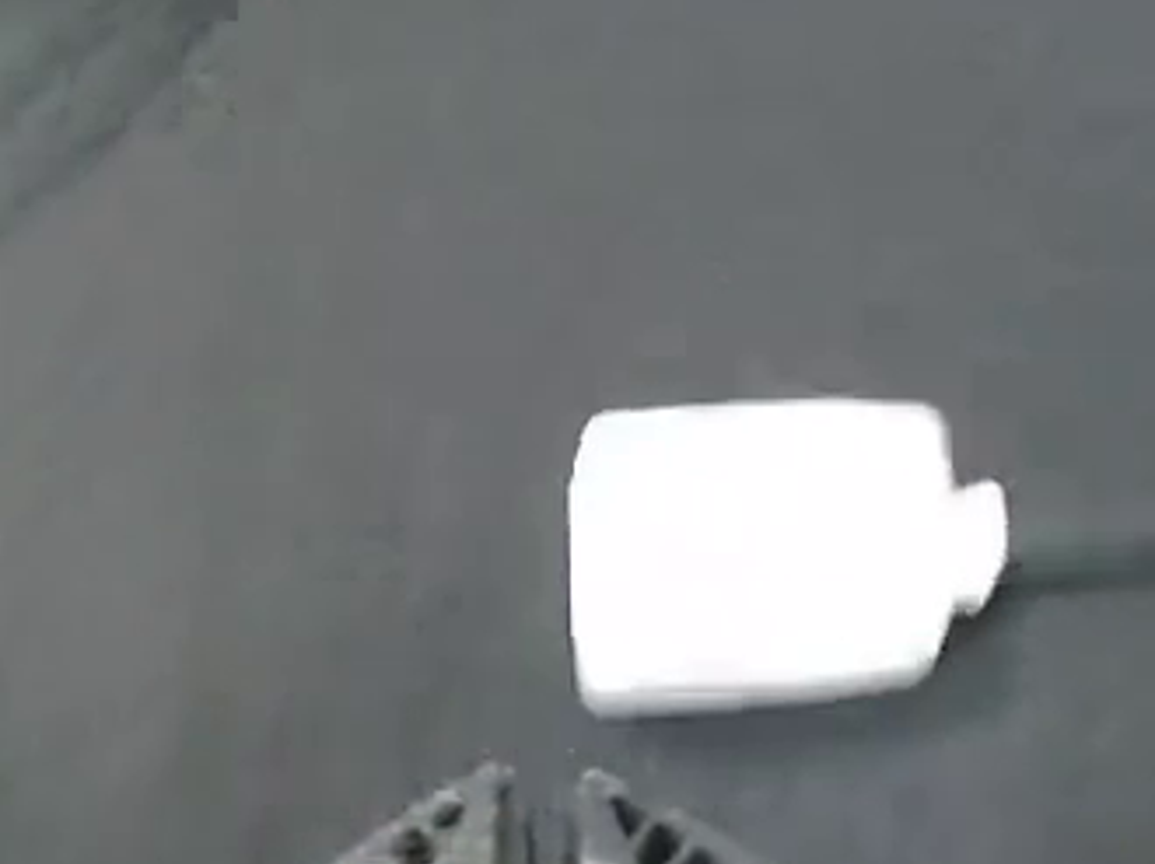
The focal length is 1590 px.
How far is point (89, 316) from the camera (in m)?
0.274
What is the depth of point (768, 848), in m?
0.204
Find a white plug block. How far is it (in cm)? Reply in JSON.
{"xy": [768, 550], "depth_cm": 20.1}
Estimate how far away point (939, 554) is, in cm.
19.9
